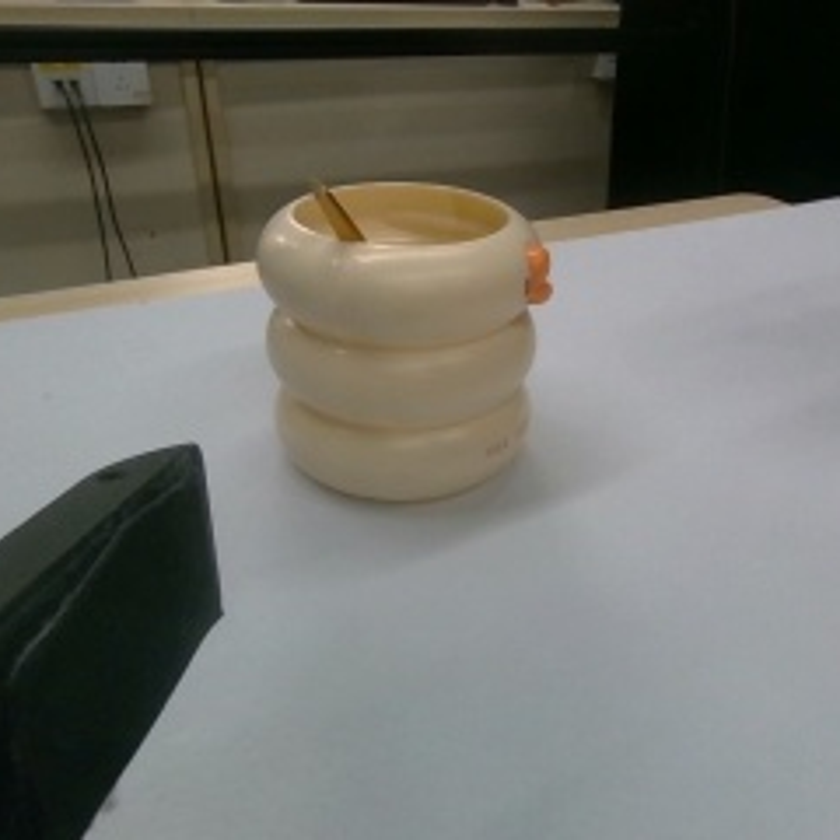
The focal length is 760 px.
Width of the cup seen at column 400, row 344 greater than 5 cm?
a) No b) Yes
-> b) Yes
